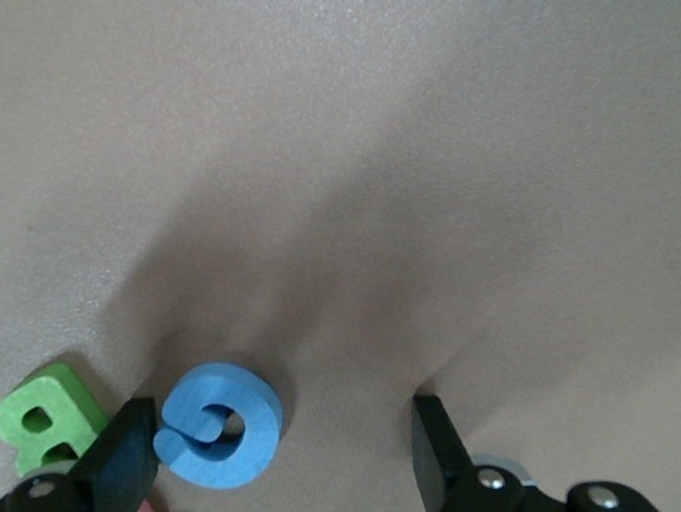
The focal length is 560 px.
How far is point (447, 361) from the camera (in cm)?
14.6
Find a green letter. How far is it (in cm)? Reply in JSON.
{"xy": [43, 417], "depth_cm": 14.5}
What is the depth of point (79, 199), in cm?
14.0
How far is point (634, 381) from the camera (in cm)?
14.6
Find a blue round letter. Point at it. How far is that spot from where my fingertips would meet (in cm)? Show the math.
Where the fingertips would meet: pixel (282, 413), depth: about 16.4 cm
Blue round letter: pixel (220, 426), depth: about 14.2 cm
Forward = object depth - fingertip depth = 14.2 - 16.4 = -2.2 cm
Right of the fingertips: about -1.4 cm
Down from the fingertips: about -0.5 cm
Total distance = sqrt(forward^2 + right^2 + down^2) = sqrt((-2.2)^2 + (-1.4)^2 + (-0.5)^2) = 2.7 cm
